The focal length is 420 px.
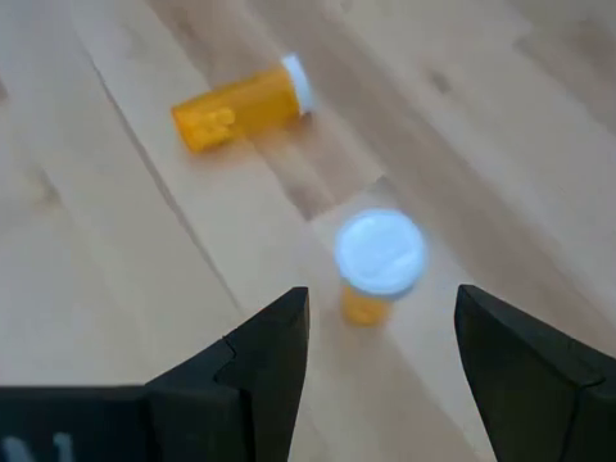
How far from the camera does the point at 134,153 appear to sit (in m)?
0.21

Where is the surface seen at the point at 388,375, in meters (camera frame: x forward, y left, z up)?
(0.159, -0.032, -0.057)

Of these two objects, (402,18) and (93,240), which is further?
(402,18)

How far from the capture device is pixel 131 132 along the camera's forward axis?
0.21 m

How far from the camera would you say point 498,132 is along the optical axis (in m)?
0.20

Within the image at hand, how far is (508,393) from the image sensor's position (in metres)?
0.07

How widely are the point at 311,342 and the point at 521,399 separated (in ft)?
0.34

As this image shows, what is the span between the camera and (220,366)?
6.5 centimetres

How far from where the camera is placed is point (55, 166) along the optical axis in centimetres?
20.7

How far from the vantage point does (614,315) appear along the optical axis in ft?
0.52

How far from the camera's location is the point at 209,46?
229 mm

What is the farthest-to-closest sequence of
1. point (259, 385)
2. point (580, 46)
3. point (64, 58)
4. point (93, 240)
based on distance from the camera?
point (64, 58)
point (580, 46)
point (93, 240)
point (259, 385)

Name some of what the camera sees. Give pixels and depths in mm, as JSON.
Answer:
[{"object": "small upright orange bottle", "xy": [371, 277], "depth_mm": 113}]

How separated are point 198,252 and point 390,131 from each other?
0.351ft

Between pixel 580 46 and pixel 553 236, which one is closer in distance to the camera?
pixel 553 236

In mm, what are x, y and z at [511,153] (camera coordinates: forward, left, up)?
(191, -98, 38)

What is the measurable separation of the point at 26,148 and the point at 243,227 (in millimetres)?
118

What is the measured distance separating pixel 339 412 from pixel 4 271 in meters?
0.16
